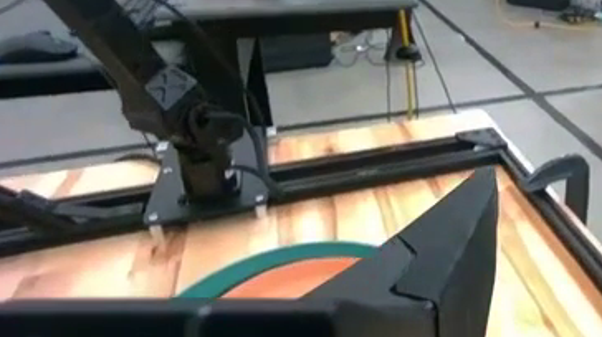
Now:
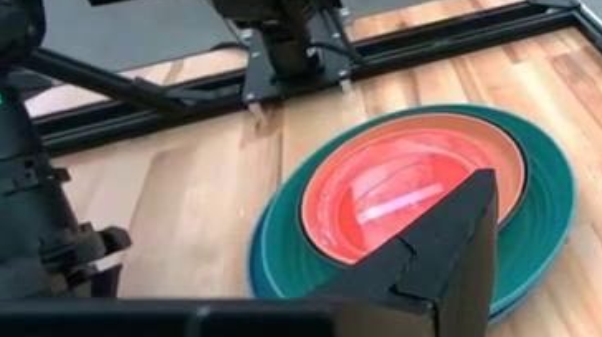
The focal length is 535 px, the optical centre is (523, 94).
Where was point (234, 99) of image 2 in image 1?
[132, 220]
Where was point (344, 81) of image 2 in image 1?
[260, 207]
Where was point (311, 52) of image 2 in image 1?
[229, 173]
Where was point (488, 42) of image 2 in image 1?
[413, 174]
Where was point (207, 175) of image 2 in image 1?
hidden
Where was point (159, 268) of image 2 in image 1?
out of view
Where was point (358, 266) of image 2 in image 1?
on the gripper
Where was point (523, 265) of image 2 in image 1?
out of view
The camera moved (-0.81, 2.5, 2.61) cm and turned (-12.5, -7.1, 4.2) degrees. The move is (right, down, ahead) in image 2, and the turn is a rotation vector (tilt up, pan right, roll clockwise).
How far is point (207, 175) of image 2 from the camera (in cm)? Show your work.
In image 1: hidden, so can't triangulate
Estimated depth: about 53.5 cm
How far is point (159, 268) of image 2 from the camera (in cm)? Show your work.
In image 1: out of view, so can't triangulate
Estimated depth: about 44.3 cm
